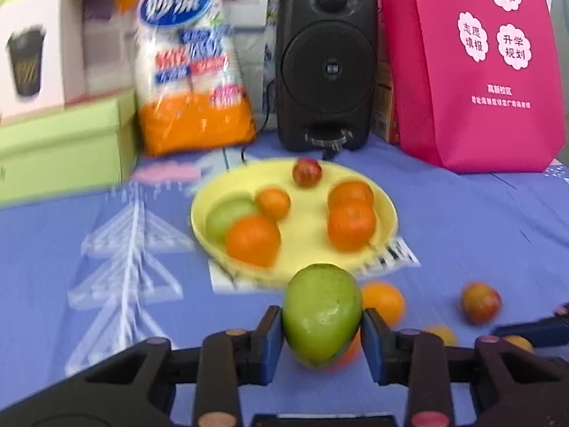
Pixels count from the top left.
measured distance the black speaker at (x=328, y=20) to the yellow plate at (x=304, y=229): 25.3 cm
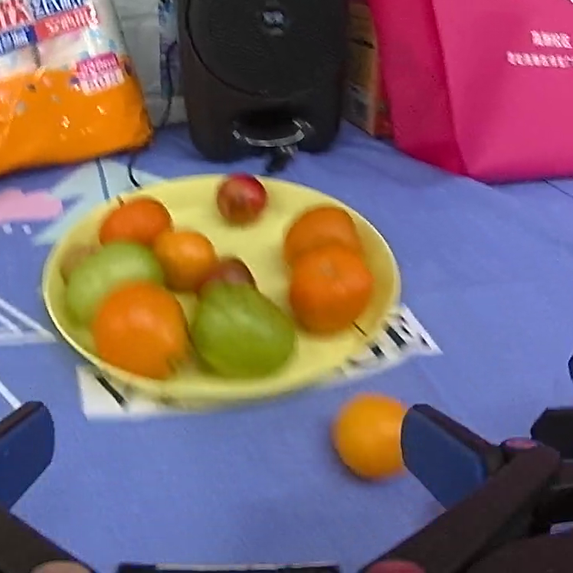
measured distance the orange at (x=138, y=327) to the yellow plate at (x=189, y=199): 14.9 cm
